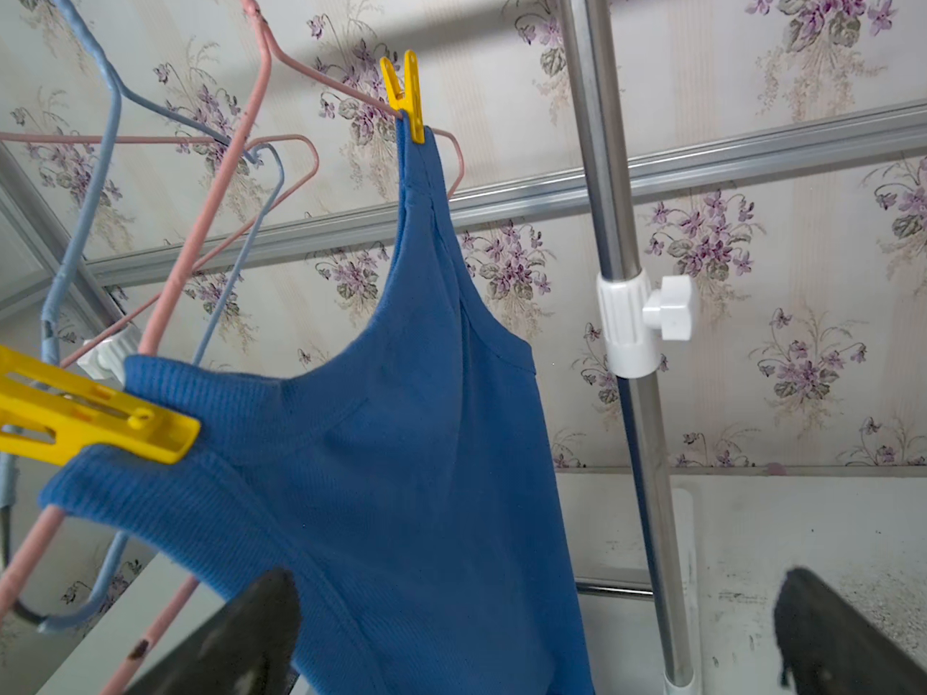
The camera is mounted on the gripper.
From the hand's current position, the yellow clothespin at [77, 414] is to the left.
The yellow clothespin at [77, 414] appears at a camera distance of 119 mm.
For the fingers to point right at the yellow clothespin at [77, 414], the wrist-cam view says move up.
